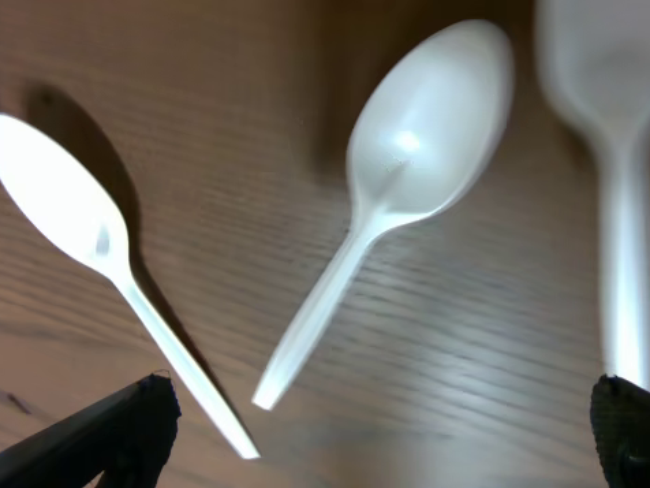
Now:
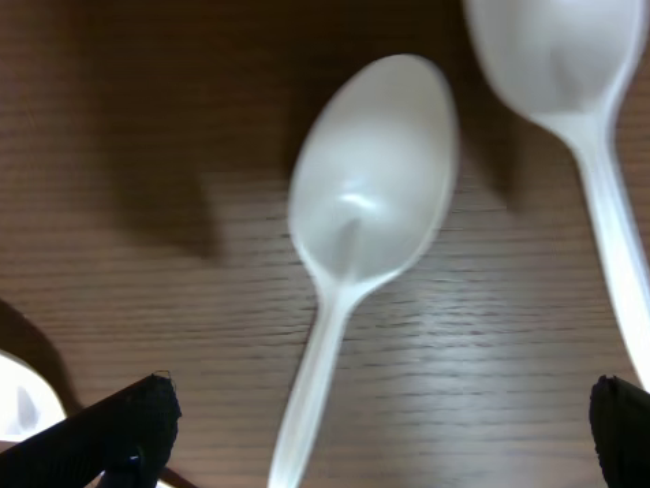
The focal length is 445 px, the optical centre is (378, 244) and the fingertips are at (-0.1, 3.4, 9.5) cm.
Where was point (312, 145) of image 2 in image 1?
[386, 84]
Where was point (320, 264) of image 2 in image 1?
[361, 188]
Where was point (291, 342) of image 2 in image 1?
[320, 256]
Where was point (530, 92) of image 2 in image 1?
[573, 91]
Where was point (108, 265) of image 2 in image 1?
[199, 145]
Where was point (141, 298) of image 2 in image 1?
[215, 180]
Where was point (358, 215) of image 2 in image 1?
[409, 156]
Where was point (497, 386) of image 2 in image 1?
[486, 357]
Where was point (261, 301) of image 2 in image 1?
[308, 212]
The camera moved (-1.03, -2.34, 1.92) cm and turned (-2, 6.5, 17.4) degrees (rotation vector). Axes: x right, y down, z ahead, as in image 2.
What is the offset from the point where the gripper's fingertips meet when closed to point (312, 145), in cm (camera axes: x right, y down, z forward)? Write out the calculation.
Match in image 1: (386, 84)
Lens distortion: small
With the camera's turn undone = (386, 84) rotated by (2, -6.5, -17.4) degrees = (284, 77)
Shift in y = 77 - 145 = -68 px
Pixels from centre = 77 - 244 = -167 px
Depth = (focal length * move down - pixels from centre * move ahead) / shift = (445 * (-2.34) - (-167) * 1.92) / (-68) = (-1041.3 - (-320.64)) / (-68) = -720.66 / (-68) = 10.6 cm
Right of the camera = (x - centre x) * depth / focal length = (312 - 378) * 10.6 / 445 = -1.6 cm
Down from the camera = (y - centre y) * depth / focal length = (145 - 244) * 10.6 / 445 = -2.4 cm
Offset = (right, down, depth) - fingertips = (-1.6, -2.4, 10.6) - (-0.1, 3.4, 9.5) = (-1.5, -5.8, 1.1) cm
Is that point where the fingertips would close? no
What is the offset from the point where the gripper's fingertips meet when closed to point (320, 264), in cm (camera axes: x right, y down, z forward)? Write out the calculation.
Match in image 1: (361, 188)
Lens distortion: small
With the camera's turn undone = (361, 188) rotated by (2, -6.5, -17.4) degrees = (292, 187)
Shift in y = 187 - 264 = -77 px
Pixels from centre = 187 - 244 = -57 px
Depth = (focal length * move down - pixels from centre * move ahead) / shift = (445 * (-2.34) - (-57) * 1.92) / (-77) = (-1041.3 - (-109.44)) / (-77) = -931.86 / (-77) = 12.1 cm
Right of the camera = (x - centre x) * depth / focal length = (320 - 378) * 12.1 / 445 = -1.6 cm
Down from the camera = (y - centre y) * depth / focal length = (264 - 244) * 12.1 / 445 = 0.5 cm
Offset = (right, down, depth) - fingertips = (-1.6, 0.5, 12.1) - (-0.1, 3.4, 9.5) = (-1.5, -2.9, 2.6) cm
Is that point where the fingertips would close? no
